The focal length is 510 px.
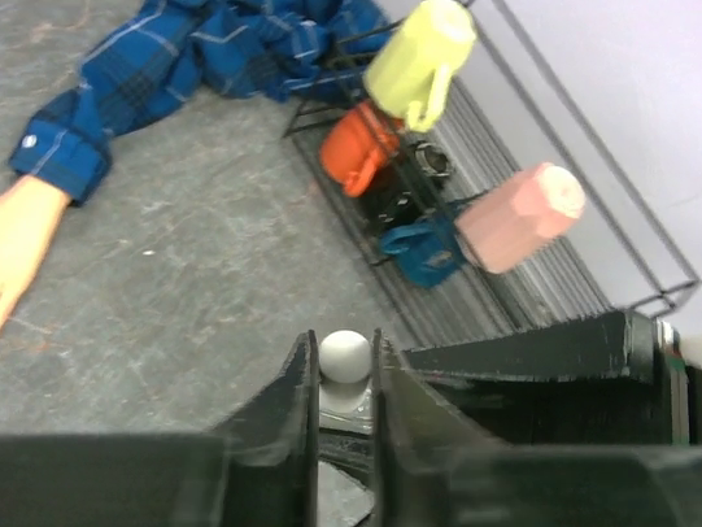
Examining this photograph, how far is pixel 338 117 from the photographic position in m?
0.741

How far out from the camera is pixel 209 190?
604 millimetres

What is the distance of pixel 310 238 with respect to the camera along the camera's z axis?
0.639 m

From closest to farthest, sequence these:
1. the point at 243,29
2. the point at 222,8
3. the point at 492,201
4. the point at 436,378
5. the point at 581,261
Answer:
the point at 436,378, the point at 492,201, the point at 222,8, the point at 243,29, the point at 581,261

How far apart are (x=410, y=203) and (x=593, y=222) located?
0.309 m

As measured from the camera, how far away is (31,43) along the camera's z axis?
1.903ft

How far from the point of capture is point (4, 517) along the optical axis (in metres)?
0.031

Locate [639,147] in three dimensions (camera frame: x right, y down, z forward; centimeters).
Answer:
(37.8, -15.2, 66.4)

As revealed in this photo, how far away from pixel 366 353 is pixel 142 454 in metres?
0.102

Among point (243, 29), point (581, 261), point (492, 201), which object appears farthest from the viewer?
point (581, 261)

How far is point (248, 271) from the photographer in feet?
1.907

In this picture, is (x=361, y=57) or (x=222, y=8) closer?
(x=222, y=8)

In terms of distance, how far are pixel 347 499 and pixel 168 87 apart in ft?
1.659

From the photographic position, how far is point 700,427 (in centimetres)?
13.3

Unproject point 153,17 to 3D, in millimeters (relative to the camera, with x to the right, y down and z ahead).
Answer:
(-222, -277, 581)

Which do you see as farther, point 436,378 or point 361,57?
point 361,57

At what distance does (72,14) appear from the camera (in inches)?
24.45

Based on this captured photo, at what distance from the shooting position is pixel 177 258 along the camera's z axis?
0.549 metres

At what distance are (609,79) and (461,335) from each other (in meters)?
0.387

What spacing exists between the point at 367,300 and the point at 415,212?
12.4 centimetres

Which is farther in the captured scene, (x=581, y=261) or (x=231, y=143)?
(x=581, y=261)

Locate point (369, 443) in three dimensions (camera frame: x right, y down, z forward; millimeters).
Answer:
(6, 60, 168)

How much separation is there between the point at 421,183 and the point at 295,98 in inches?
9.69
